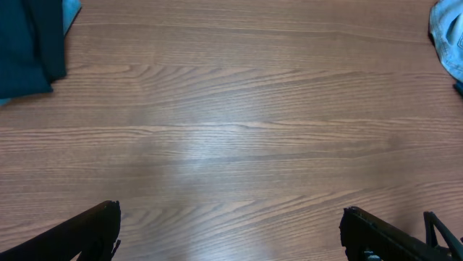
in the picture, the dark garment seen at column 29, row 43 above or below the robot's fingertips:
above
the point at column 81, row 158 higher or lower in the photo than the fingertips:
higher
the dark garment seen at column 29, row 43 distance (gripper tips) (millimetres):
448
